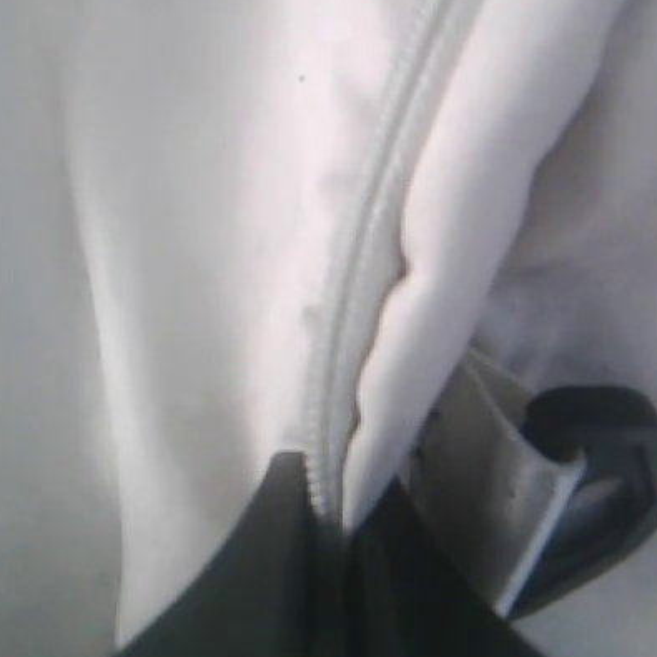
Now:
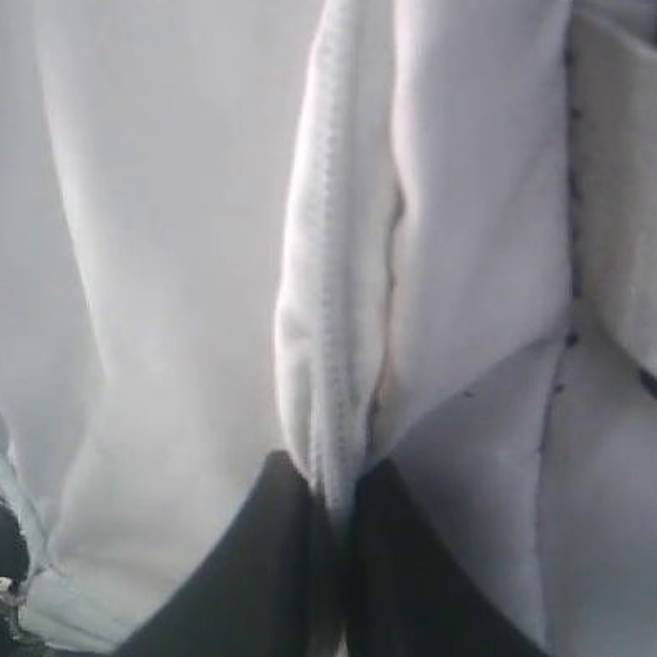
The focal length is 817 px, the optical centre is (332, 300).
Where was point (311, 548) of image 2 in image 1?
on the gripper
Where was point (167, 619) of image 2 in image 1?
on the gripper
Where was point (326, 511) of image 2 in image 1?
on the gripper
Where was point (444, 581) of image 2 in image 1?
on the gripper
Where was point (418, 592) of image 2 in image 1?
on the gripper
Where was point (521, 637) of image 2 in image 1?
on the gripper
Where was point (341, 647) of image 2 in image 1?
on the gripper
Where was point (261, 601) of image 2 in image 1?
on the gripper
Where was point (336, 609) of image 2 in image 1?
on the gripper
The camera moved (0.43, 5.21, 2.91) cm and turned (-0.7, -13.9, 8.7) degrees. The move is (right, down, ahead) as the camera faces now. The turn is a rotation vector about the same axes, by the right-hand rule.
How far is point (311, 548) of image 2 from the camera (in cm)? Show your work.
In image 1: it moves with the camera, so can't triangulate
Depth by eye ≈ 10.1 cm
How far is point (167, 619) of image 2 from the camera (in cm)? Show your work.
In image 1: it moves with the camera, so can't triangulate
Depth by eye ≈ 7.5 cm
